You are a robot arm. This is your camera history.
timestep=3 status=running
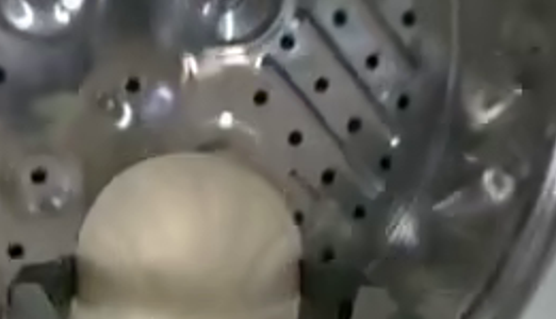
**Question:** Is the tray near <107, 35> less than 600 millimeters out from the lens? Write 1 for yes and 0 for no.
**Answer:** 1

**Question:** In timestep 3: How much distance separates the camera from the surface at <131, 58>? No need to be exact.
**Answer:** 254 millimeters

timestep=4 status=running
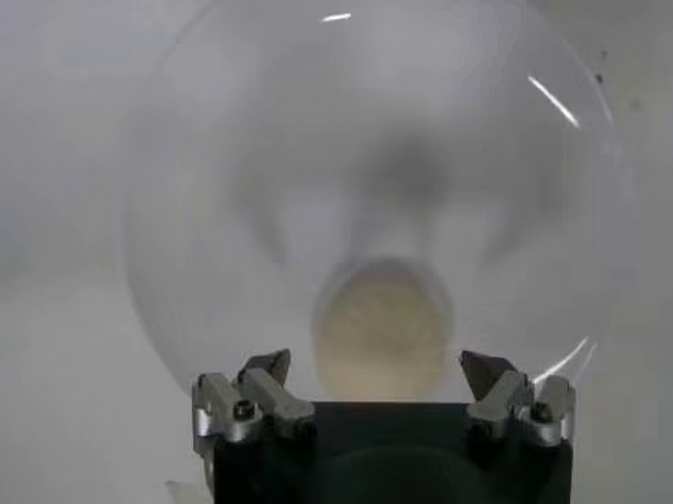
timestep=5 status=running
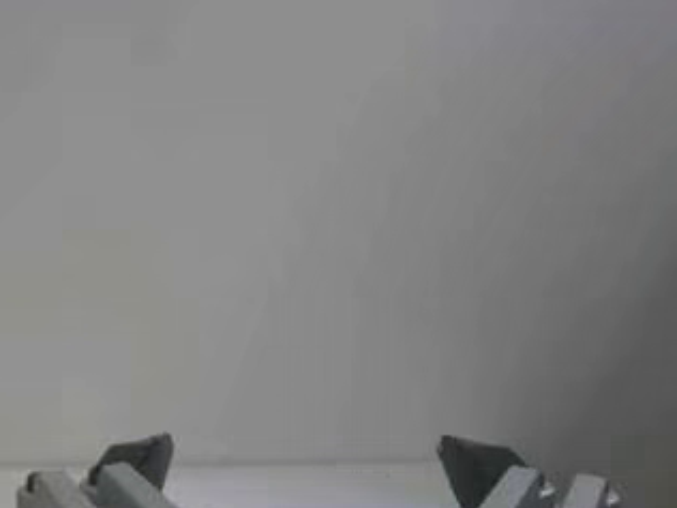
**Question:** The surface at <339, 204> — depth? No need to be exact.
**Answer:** 697 millimeters

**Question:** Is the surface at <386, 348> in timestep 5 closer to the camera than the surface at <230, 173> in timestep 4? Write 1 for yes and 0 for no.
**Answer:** 0

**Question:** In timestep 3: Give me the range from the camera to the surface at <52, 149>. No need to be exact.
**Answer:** 264 millimeters

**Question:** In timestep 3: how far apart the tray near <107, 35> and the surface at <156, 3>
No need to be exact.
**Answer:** 21 millimeters

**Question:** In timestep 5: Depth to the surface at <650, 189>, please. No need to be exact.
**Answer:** 755 millimeters

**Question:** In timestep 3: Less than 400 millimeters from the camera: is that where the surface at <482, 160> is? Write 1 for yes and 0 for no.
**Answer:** 1

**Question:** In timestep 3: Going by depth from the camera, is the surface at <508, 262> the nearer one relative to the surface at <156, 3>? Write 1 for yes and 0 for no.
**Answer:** 0

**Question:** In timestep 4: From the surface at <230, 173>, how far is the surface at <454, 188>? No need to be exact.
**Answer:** 143 millimeters

